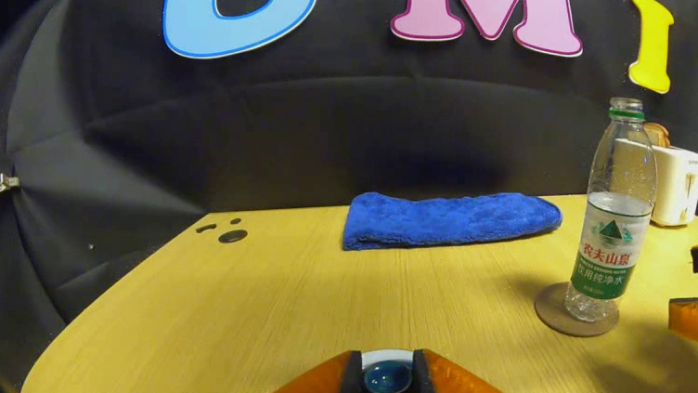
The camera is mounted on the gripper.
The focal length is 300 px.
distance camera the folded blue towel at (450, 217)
42.7 centimeters
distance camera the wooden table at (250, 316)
27.1 centimeters
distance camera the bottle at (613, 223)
15.3 centimeters
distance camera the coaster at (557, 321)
19.4 centimeters
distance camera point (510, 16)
34.9 centimeters
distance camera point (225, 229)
51.5 centimeters
